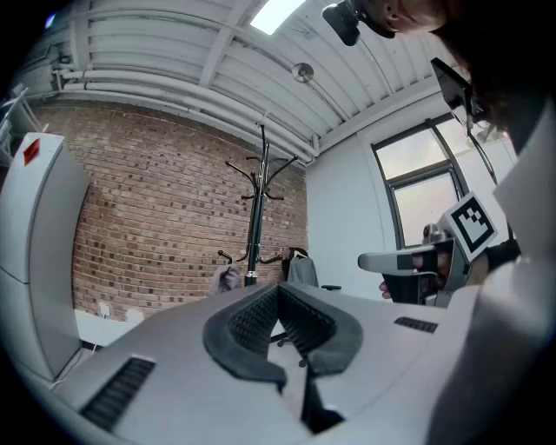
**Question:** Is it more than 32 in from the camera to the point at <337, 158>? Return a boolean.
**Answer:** True

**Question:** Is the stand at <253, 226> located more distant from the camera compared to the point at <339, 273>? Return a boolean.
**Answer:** False

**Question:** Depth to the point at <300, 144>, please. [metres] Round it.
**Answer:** 1.66 m.

